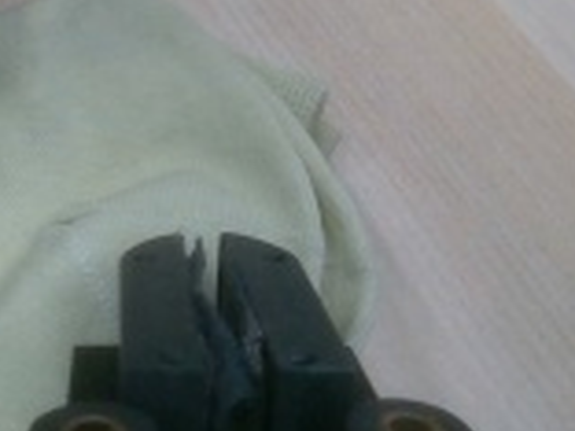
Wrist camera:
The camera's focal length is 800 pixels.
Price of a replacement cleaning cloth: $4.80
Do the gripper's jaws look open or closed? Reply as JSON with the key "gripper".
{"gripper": "closed"}

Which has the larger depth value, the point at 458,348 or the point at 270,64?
point at 270,64

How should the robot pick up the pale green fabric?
Pinch a raised fold of it between the jaws and lift slowly so it doesn't slip.

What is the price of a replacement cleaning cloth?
$4.80

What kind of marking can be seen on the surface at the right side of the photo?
It has faint, streaky lines like wood grain.

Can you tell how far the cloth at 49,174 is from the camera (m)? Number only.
0.127

